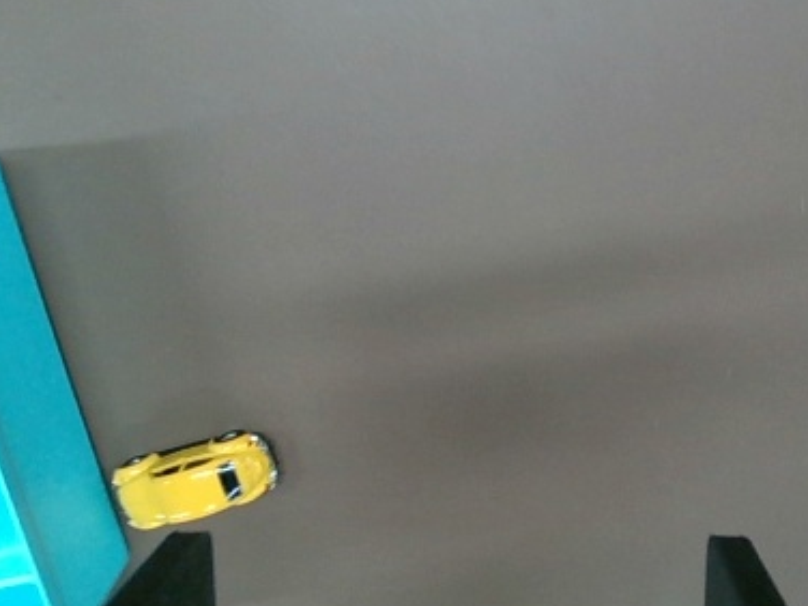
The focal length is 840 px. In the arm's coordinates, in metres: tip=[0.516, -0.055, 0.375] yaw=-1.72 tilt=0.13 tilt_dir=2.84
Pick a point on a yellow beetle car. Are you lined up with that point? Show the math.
Yellow beetle car: at (192, 482)
Spot straight below the gripper: (510, 202)
Error right in the picture: about -0.214 m
Error up in the picture: about -0.177 m
Picture right, in the arm's axes = (cos(yaw), sin(yaw)) = (cos(-1.72), sin(-1.72)) = (-0.149, -0.989)
Picture up, in the arm's axes = (-sin(yaw), cos(yaw)) = (0.989, -0.149)
Move = error right * picture right + error up * picture up = -0.214 * (-0.149, -0.989) + (-0.177) * (0.989, -0.149) = (-0.143, 0.238) m
Target = tip + move = (0.516, -0.055) + (-0.143, 0.238) = (0.373, 0.183) m
Length of the move = sqrt((-0.143)^2 + 0.238^2) = 0.278 m
Lined up (within 0.02 m)? 0.278 >= 0.02, so no
